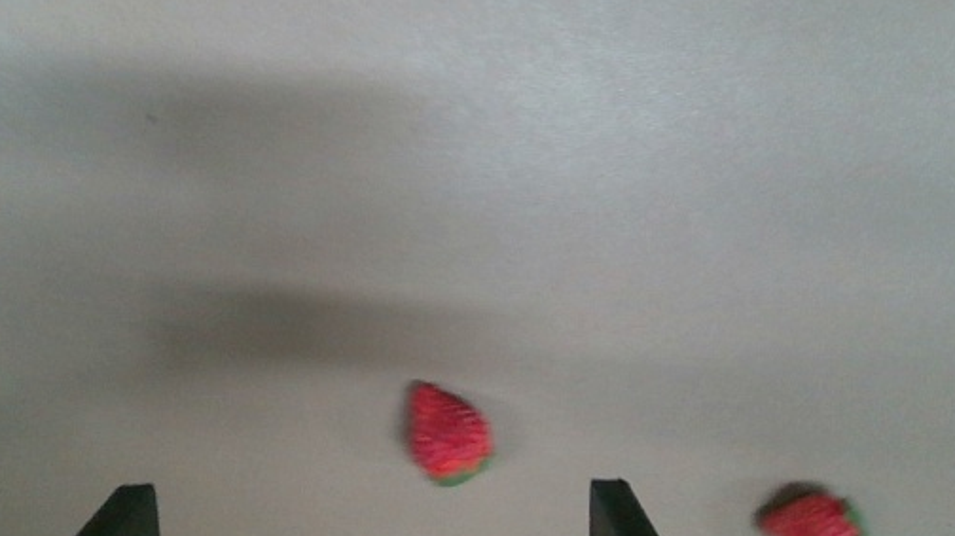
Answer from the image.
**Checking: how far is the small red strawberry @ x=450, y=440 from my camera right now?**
It's about 0.270 metres away.

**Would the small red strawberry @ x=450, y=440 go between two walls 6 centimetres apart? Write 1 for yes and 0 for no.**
1

